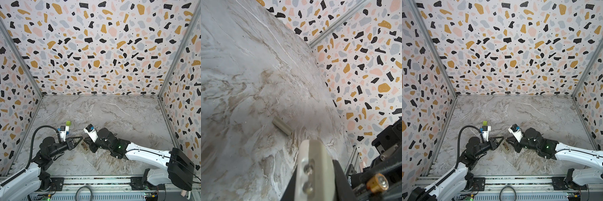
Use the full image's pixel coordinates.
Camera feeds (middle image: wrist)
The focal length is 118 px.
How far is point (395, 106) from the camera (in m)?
0.693
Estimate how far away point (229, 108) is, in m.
0.213
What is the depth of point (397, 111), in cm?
69.0
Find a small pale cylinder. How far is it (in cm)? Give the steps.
Pixel: (282, 129)
Opposite edges: (273, 119), (292, 133)
Size in pixels = sqrt((292 - 273)^2 + (133 - 119)^2) = 24 px
Physical size ≈ 5.9 cm
Distance = focal length * physical size / size in pixels = 118 * 5.9 / 24 = 29.0 cm
